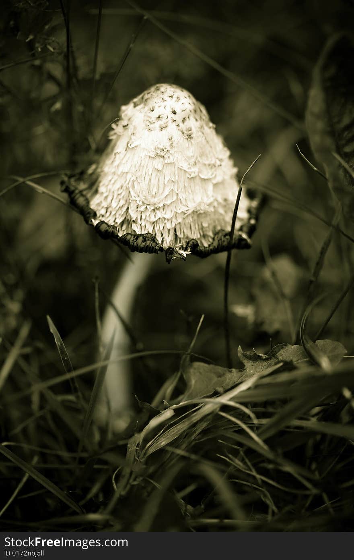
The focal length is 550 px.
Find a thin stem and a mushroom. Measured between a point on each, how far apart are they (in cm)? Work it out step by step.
Thin stem: at (227, 271), depth ≈ 19.9 cm
Mushroom: at (161, 193), depth ≈ 19.0 cm
Offset across the image ≈ 3.6 cm
Depth offset = 19.9 − 19.0 = 0.9 cm
Straight-line distance = √(offset across the image² + depth offset²) = √(3.6² + 0.9²) = 3.7 cm
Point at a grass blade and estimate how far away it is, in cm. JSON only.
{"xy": [95, 395], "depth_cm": 18.3}
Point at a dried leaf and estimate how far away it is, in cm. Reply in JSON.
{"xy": [289, 357], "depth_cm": 18.7}
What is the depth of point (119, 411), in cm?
24.6
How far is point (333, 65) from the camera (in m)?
0.233
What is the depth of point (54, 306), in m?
0.289
